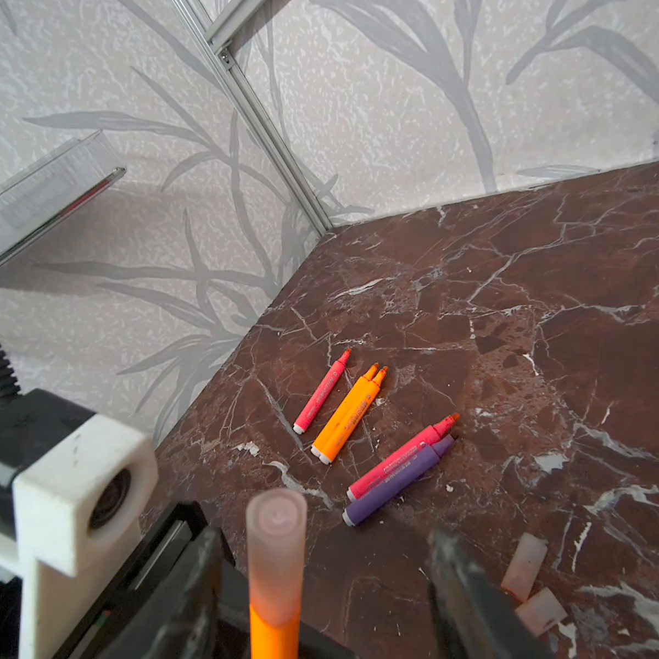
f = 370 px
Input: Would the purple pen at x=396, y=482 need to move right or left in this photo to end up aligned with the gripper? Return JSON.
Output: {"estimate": "left"}
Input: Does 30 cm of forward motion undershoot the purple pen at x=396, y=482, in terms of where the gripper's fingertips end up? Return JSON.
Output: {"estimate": false}
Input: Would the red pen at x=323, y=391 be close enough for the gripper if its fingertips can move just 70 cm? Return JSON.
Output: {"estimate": true}
